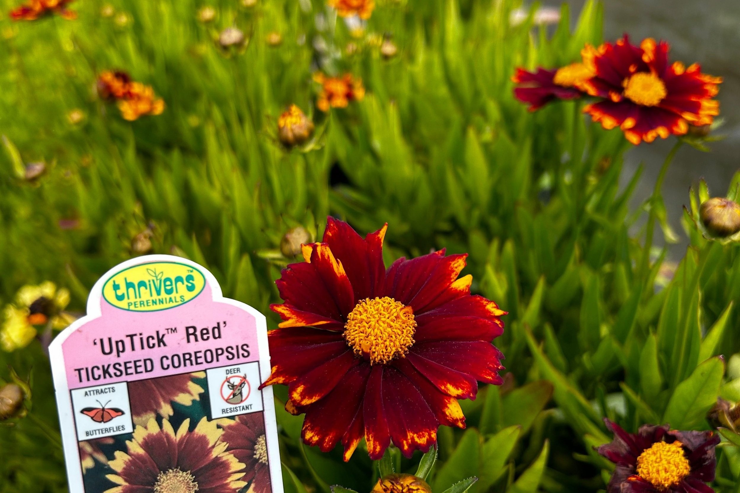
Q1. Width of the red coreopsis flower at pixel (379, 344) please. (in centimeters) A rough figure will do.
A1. The red coreopsis flower at pixel (379, 344): about 5 cm.

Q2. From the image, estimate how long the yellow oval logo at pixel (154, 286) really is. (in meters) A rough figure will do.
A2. About 0.02 m.

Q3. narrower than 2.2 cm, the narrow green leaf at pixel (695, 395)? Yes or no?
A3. yes

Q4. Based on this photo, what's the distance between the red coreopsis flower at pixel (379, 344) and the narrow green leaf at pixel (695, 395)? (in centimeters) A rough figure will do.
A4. 10 cm or so.

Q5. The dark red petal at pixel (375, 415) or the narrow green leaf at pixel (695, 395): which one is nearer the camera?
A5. The dark red petal is nearer.

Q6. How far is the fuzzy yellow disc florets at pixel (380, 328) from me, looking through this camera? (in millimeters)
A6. I'd say 197 mm.

